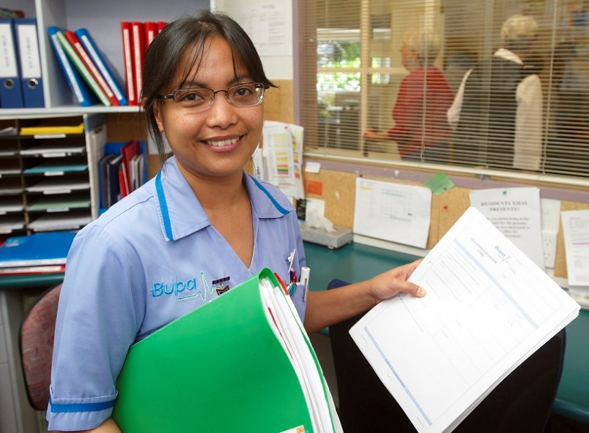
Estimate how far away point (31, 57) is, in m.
2.07
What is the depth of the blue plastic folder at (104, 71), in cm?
212.7
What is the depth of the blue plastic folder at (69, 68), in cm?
214.3
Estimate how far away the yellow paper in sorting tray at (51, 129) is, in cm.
207.0
